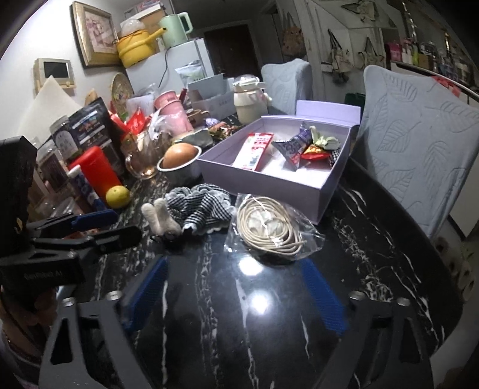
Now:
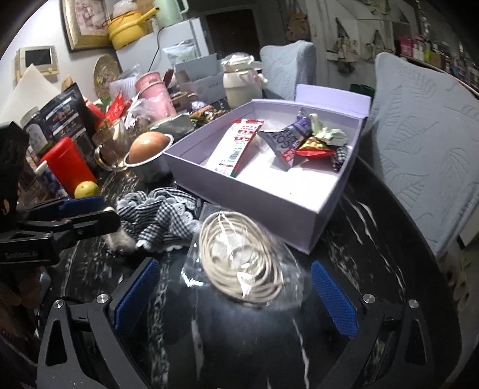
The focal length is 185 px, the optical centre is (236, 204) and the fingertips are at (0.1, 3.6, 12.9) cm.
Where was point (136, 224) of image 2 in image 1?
[183, 211]
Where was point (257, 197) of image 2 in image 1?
[276, 185]
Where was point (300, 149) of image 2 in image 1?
[304, 154]
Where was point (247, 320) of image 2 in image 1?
[279, 272]
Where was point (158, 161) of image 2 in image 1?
[190, 166]
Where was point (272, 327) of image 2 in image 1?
[299, 274]
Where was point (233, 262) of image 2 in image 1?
[266, 229]
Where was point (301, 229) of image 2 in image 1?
[310, 204]
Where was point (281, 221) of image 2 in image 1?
[295, 200]
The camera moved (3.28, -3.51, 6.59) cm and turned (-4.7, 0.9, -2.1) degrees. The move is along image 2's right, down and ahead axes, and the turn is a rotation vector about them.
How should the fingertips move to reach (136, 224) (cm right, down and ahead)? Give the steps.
Match in image 1: (183, 211)
Lens distortion: too large to triangulate
Depth ≈ 17.8 cm
Right of the camera ≈ -10.8 cm
Down from the camera ≈ 2.2 cm
From the fingertips = (right, down, depth) - fingertips = (-10.8, 2.2, 17.8) - (0.1, 3.6, 12.9) = (-10.9, -1.4, 4.9) cm
Is that point where the fingertips would close? no
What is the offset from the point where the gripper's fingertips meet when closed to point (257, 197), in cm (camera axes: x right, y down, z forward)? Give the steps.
Match in image 1: (276, 185)
Lens distortion: small
Without the rotation = (276, 185) rotated by (4.7, -0.9, 2.1) degrees = (274, 171)
Shift in y = 171 - 197 = -26 px
Pixels from centre = 171 - 204 = -33 px
Depth = (focal length · move down - pixels from centre · move ahead) / shift = (185 · (-3.51) - (-33) · 6.59) / (-26) = (-649.35 - (-217.47)) / (-26) = -431.88 / (-26) = 16.6 cm
Right of the camera = (x - centre x) · depth / focal length = (257 - 236) · 16.6 / 185 = 1.9 cm
Down from the camera = (y - centre y) · depth / focal length = (197 - 204) · 16.6 / 185 = -0.6 cm
From the fingertips = (right, down, depth) - fingertips = (1.9, -0.6, 16.6) - (0.1, 3.6, 12.9) = (1.8, -4.2, 3.7) cm
Is that point where the fingertips would close? no
